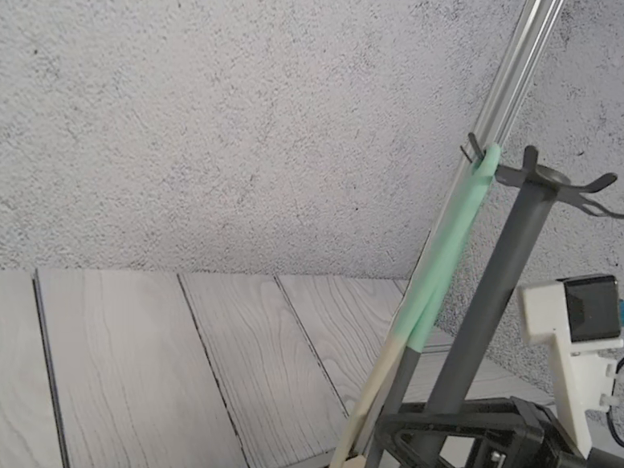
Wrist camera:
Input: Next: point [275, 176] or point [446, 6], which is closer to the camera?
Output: point [275, 176]
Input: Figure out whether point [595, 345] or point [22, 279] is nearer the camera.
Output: point [595, 345]
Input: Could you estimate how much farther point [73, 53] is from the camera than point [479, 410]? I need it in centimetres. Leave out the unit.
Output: 5.2
